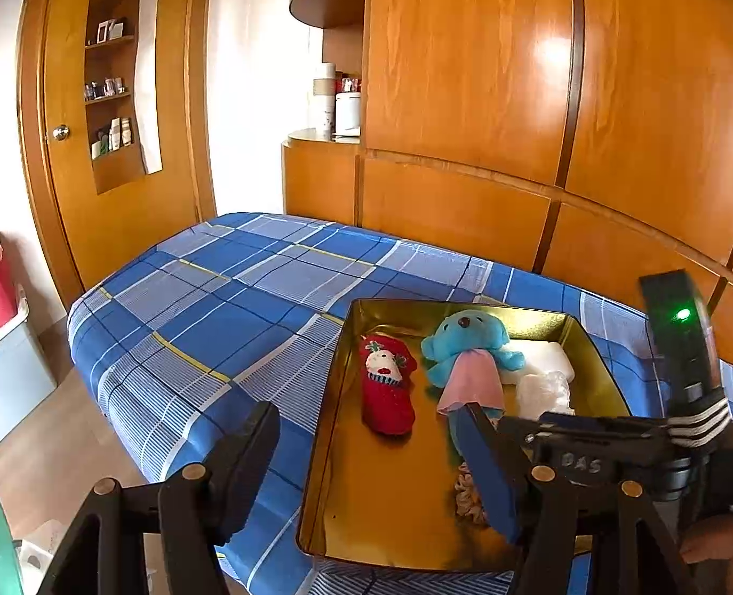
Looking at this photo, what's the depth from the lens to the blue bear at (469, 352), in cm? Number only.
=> 29.4
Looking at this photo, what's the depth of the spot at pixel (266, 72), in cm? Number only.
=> 117.0
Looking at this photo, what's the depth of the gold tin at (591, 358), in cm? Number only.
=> 29.3
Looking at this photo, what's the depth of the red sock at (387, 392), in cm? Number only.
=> 27.4
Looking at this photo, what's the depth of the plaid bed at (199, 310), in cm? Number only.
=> 41.7
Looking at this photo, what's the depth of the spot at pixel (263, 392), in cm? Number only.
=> 30.6
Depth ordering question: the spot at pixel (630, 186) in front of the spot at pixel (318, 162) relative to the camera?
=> Yes
